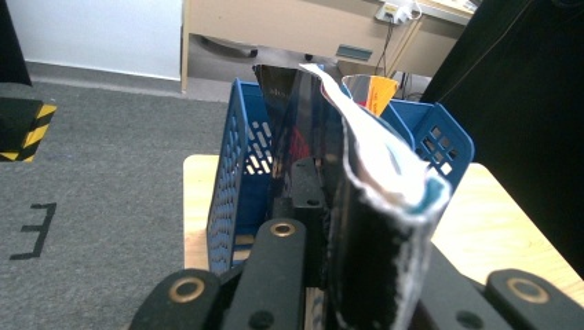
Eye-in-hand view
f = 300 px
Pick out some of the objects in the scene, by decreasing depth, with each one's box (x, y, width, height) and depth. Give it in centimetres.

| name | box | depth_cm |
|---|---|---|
| black curtain | [421, 0, 163, 276] | 150.4 |
| blue plastic basket | [207, 80, 267, 194] | 25.6 |

